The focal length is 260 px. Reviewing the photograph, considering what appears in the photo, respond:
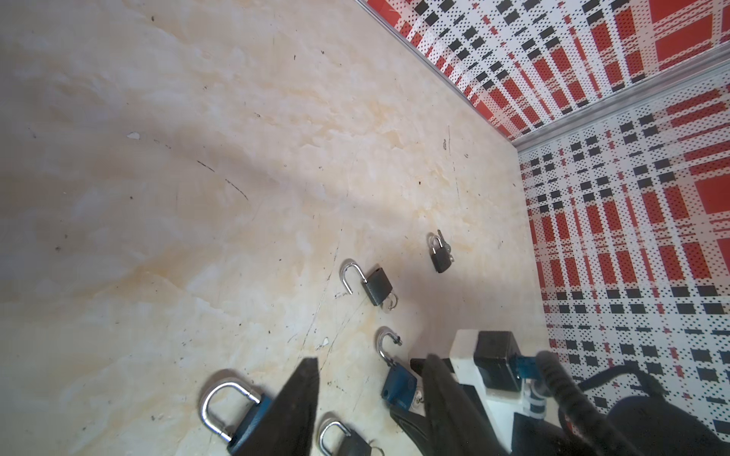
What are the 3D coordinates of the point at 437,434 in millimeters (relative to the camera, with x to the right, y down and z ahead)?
(20, 59, 77)

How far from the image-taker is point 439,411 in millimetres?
74

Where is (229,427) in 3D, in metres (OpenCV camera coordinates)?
(-0.104, 0.139, 0.189)

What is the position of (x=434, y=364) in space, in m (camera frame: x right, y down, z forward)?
(0.022, 0.044, 0.086)

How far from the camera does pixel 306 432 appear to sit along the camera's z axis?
0.272 feet

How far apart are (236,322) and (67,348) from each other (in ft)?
0.296

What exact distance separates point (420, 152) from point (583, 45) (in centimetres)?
43.3

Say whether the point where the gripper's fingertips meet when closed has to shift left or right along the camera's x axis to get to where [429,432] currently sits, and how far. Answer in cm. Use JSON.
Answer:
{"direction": "right", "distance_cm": 2.1}

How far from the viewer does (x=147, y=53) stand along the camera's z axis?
20.7 centimetres

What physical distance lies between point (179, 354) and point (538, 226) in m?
0.836

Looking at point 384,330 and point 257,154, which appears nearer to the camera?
point 257,154

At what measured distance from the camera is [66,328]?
152 mm

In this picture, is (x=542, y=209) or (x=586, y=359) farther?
(x=542, y=209)

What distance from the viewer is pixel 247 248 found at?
225 mm

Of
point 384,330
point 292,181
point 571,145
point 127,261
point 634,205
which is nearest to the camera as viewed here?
point 127,261

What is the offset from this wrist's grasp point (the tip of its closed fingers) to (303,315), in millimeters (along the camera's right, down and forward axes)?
(-63, 29, 150)

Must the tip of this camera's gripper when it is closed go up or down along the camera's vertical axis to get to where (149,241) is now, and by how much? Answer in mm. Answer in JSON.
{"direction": "up", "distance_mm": 40}

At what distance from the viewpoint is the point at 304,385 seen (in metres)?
0.077

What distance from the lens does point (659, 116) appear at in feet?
1.924

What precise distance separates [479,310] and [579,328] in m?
0.387

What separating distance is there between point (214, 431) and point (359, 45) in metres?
0.450

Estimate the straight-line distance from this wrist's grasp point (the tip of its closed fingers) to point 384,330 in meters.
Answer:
0.217

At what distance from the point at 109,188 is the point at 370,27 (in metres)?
0.404

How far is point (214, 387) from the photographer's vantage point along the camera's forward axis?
0.612ft

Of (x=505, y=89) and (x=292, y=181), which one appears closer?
(x=292, y=181)

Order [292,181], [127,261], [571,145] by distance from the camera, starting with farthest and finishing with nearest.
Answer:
[571,145] > [292,181] > [127,261]

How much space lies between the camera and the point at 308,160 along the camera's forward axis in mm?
285
